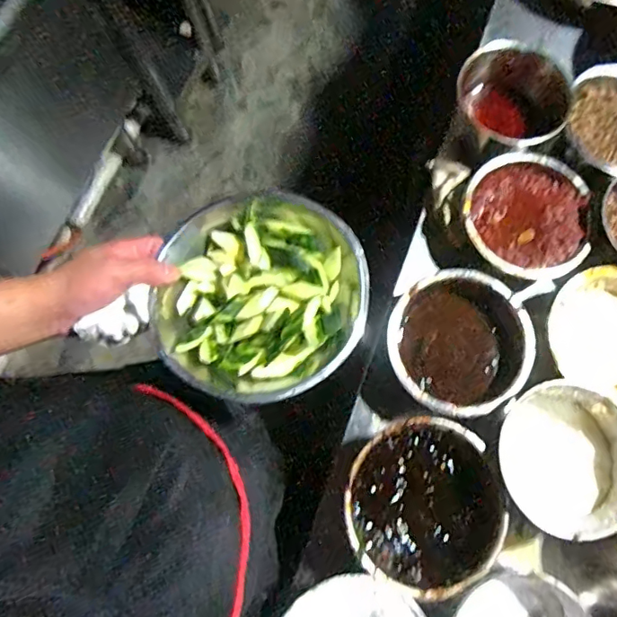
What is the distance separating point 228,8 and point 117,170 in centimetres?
62.1

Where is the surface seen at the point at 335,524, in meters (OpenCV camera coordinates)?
(0.033, 0.243, 0.603)

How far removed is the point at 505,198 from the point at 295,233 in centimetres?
31.9

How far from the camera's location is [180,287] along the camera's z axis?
517 mm

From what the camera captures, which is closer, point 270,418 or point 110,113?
point 270,418

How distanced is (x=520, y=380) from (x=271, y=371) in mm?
297

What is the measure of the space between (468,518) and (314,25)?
1631mm

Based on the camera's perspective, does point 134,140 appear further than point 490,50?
Yes

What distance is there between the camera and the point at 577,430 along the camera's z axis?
1.953ft

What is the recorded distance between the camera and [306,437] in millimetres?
661

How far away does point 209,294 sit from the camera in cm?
51.5

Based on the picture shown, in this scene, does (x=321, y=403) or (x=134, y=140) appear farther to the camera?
(x=134, y=140)

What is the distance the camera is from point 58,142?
3.822ft

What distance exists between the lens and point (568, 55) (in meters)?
0.772

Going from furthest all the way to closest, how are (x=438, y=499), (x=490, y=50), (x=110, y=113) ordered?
1. (x=110, y=113)
2. (x=490, y=50)
3. (x=438, y=499)

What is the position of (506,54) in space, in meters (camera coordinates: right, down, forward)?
(0.271, -0.347, 0.655)

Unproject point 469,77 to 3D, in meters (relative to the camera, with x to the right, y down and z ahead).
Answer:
(0.231, -0.333, 0.699)

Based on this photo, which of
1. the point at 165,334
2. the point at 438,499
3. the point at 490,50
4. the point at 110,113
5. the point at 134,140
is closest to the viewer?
the point at 165,334

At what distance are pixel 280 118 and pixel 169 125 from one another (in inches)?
13.10

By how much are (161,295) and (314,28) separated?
150.1 cm

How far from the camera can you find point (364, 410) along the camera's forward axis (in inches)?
25.91

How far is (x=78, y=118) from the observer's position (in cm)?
113.5

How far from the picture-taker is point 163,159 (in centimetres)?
162.4
